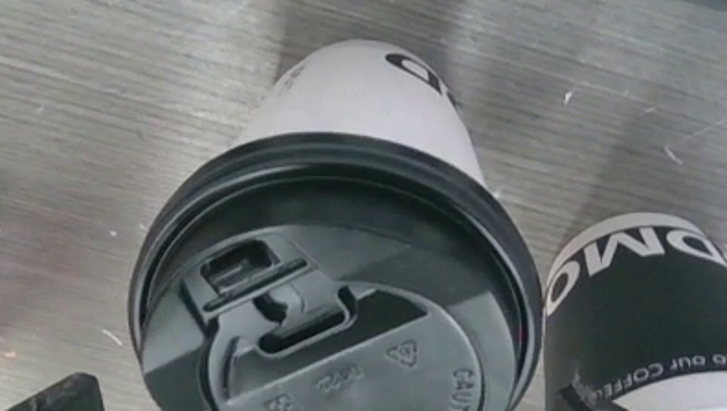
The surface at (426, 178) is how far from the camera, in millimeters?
Looks like 152 mm.
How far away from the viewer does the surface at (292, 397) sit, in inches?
About 6.6 in.
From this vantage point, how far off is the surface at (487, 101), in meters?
Maybe 0.259 m.
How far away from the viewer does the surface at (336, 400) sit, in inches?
The surface at (336, 400) sits about 6.6 in away.
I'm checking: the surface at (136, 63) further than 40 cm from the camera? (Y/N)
N
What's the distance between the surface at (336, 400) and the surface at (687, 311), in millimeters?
~106 mm
